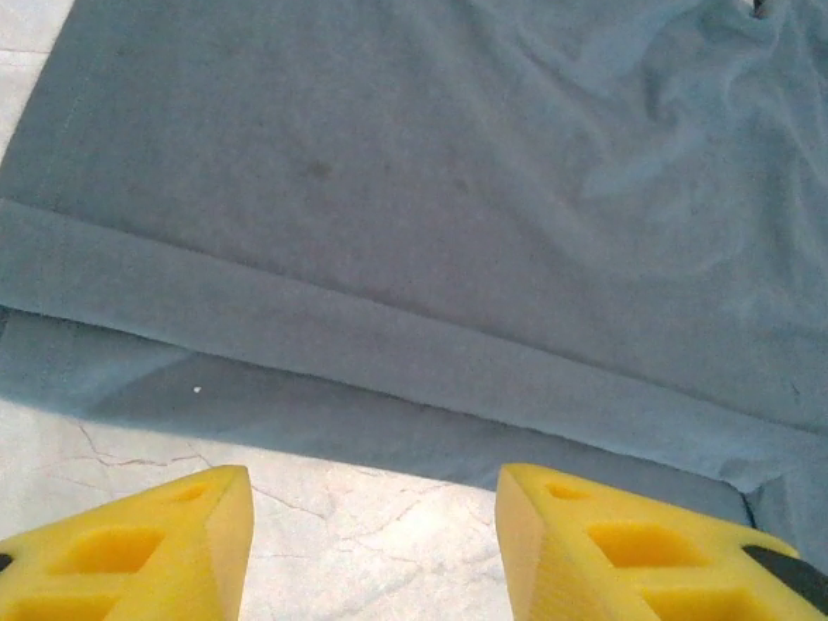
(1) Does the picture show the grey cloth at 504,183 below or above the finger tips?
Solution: above
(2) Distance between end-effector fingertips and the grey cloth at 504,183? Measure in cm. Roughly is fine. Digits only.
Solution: 23
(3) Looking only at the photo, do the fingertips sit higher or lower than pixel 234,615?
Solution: higher
